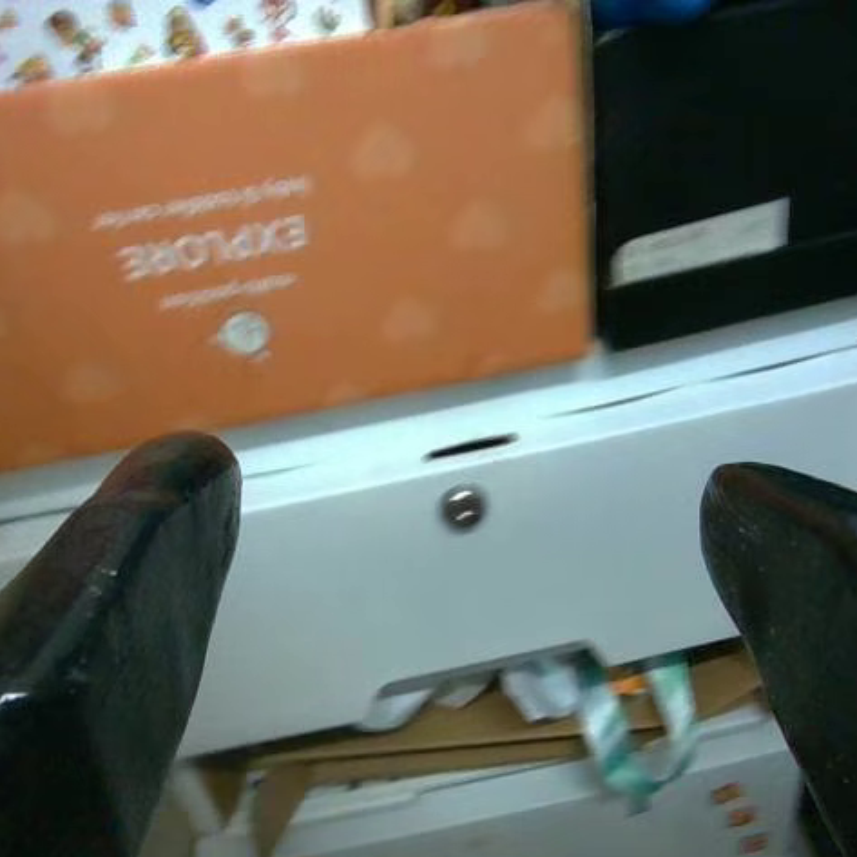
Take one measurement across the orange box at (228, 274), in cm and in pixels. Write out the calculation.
Physical size ~ 13.7 cm
Edges: (192, 63), (253, 420)
Size in pixels = sqrt((253 - 192)**2 + (420 - 63)**2) = 362 px
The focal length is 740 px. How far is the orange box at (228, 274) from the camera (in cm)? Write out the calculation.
Depth = focal length * physical size / size in pixels = 740 * 13.7 / 362 = 28.0 cm
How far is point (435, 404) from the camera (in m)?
0.335
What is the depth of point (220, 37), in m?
0.256
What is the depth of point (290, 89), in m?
0.248
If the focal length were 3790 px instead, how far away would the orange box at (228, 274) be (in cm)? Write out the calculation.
Depth = focal length * physical size / size in pixels = 3790 * 13.7 / 362 = 143.4 cm
